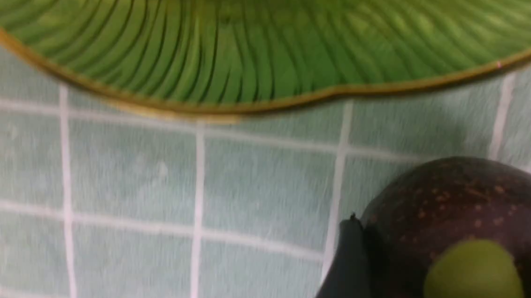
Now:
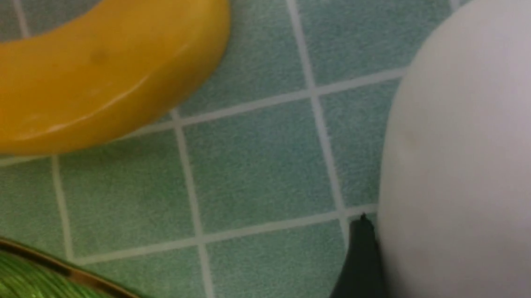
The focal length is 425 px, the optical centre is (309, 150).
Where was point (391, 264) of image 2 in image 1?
moved
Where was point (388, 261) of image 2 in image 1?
moved
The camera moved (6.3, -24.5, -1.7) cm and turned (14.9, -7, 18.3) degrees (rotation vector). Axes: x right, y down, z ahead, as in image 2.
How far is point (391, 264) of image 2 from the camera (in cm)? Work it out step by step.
In image 1: it moved, so can't triangulate
Estimated depth ≈ 9.4 cm
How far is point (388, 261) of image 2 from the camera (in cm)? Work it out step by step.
In image 1: it moved, so can't triangulate
Estimated depth ≈ 9.5 cm
